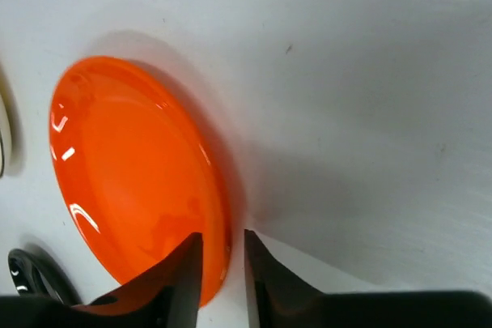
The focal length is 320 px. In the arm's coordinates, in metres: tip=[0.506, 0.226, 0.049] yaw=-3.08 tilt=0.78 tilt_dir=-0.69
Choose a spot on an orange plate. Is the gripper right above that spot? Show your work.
Orange plate: pixel (140, 182)
Spot straight below the gripper: (243, 225)
Gap right in the picture ≈ -0.062 m
Gap up in the picture ≈ 0.014 m
Picture right, in the arm's axes = (cos(yaw), sin(yaw)) = (cos(-3.08), sin(-3.08)) = (-0.998, -0.062)
Picture up, in the arm's axes = (-sin(yaw), cos(yaw)) = (0.062, -0.998)
Move = gap right × picture right + gap up × picture up = -0.062 × (-0.998, -0.062) + 0.014 × (0.062, -0.998) = (0.063, -0.010) m
New position = tip + move = (0.506, 0.226) + (0.063, -0.010) = (0.569, 0.216) m
Length of the move = √(0.063² + (-0.010)²) = 0.064 m
Lined up (within 0.02 m)? 0.064 ≥ 0.02, so no
